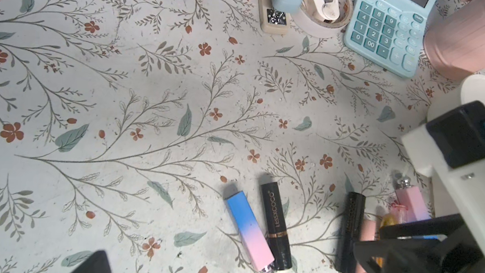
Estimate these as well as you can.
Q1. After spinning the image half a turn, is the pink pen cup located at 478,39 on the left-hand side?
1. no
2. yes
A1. 2. yes

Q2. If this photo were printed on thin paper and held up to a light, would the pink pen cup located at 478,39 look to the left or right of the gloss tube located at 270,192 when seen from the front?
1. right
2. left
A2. 1. right

